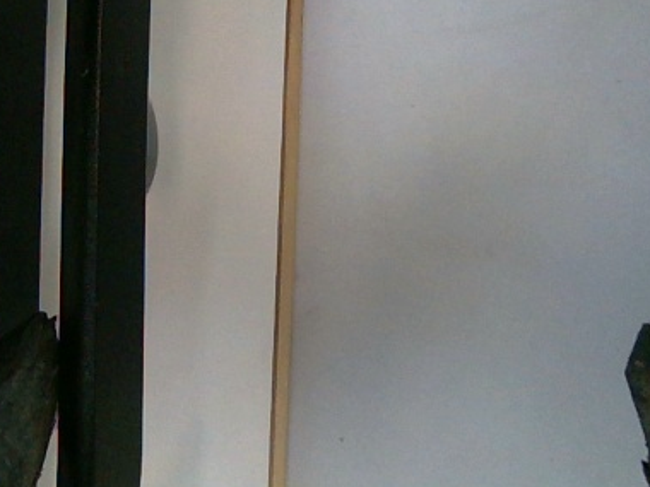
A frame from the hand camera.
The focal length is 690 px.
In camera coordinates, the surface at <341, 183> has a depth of 25.3 cm.
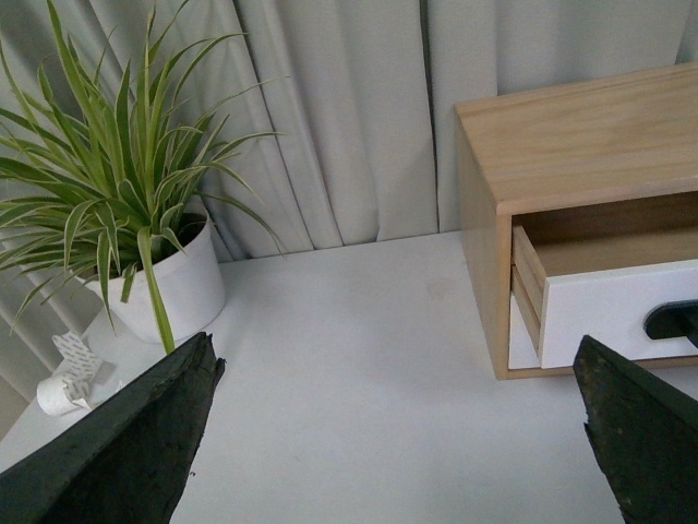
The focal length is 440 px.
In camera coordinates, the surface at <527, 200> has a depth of 32.0 cm.
